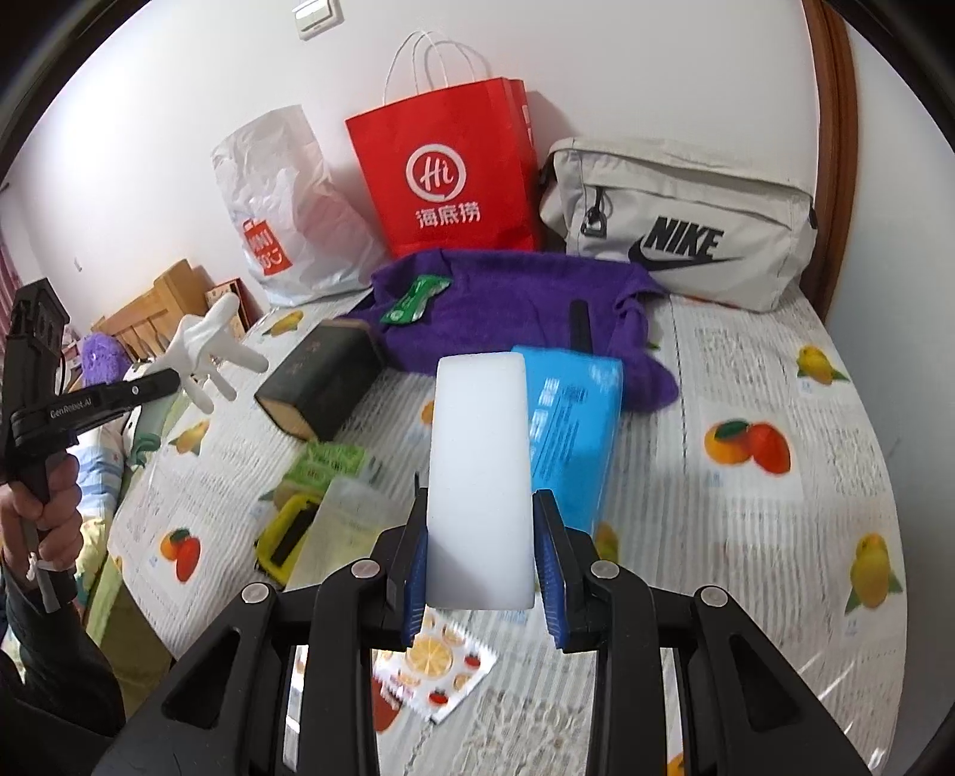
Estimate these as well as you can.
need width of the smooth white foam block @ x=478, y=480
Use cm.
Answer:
3.0 centimetres
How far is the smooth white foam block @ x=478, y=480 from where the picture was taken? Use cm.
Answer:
10.7 centimetres
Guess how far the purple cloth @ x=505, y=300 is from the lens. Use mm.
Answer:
433 millimetres
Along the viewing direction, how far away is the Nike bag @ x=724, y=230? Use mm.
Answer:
316 millimetres
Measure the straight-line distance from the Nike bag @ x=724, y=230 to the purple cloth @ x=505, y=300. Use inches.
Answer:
11.0 inches
